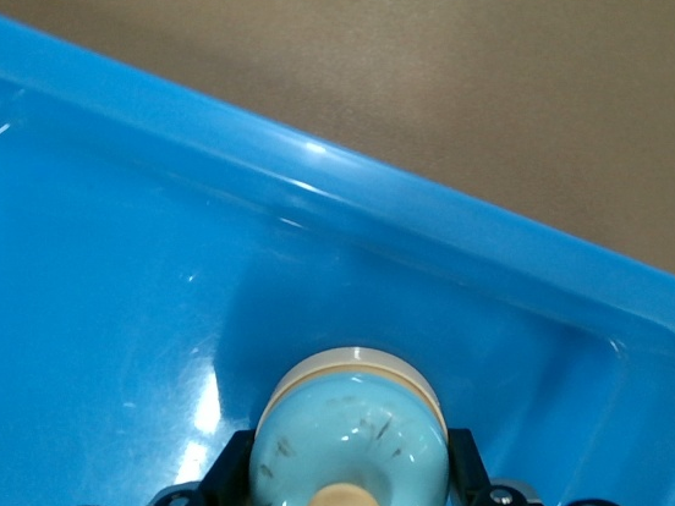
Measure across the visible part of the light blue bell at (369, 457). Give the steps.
True size: about 5.2 cm
Edges: (251, 457), (448, 457)
Apparent size = 448 - 251 = 197 px
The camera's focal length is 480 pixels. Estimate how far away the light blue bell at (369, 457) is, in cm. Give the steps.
Distance from the camera = focal length * true size / apparent size = 480 * 5.2 / 197 = 12.7 cm
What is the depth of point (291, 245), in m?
0.151
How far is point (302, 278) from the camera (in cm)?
15.3
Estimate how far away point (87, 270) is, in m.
0.151
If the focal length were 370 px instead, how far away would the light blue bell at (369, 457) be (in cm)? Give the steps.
Distance from the camera = focal length * true size / apparent size = 370 * 5.2 / 197 = 9.8 cm
